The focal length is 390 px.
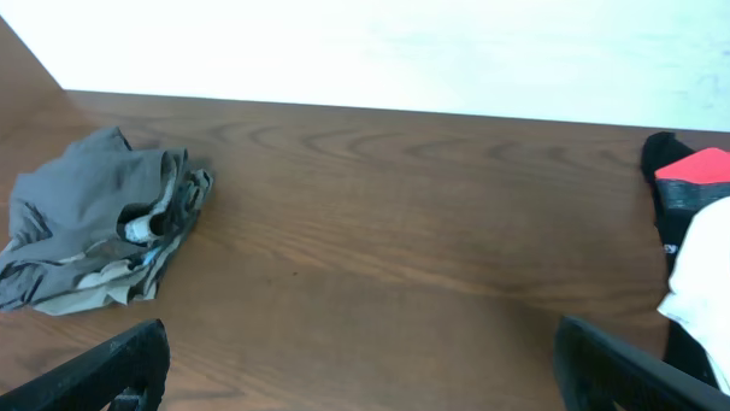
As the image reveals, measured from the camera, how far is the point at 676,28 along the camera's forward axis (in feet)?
1.707

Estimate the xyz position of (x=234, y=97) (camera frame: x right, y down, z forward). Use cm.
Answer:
(-28.2, -23.4, 83.6)

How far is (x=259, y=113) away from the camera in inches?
31.32

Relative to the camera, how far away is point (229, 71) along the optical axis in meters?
0.786

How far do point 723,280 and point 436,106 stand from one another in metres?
0.467

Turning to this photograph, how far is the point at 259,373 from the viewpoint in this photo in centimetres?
47.0

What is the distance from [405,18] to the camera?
0.604 meters

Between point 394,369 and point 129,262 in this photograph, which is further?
point 129,262

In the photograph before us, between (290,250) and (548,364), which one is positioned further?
(290,250)

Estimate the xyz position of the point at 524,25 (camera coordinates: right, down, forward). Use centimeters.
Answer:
(23.1, -26.0, 56.6)

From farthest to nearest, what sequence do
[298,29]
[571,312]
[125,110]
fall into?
1. [125,110]
2. [298,29]
3. [571,312]

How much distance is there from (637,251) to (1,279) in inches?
33.38

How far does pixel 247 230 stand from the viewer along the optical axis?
1.997ft

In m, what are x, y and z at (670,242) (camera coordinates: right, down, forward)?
(0.386, 0.047, 0.498)

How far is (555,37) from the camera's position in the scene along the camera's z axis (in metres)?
0.569

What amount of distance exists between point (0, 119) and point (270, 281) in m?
0.810

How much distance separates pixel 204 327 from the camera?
1.694 ft

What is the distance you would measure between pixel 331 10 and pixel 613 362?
2.156ft

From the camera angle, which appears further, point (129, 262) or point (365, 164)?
point (365, 164)

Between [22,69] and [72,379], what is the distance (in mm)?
1165

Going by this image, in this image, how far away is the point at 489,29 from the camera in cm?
58.4

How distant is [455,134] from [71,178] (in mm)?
641

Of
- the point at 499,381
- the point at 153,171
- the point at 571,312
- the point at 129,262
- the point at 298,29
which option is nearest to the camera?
the point at 499,381
